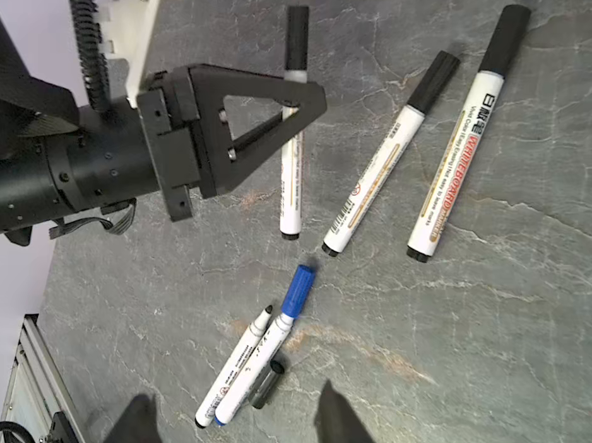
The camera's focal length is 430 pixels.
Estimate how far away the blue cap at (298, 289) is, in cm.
29.2
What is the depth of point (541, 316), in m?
0.20
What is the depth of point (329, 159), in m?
0.31
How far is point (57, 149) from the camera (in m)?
0.22
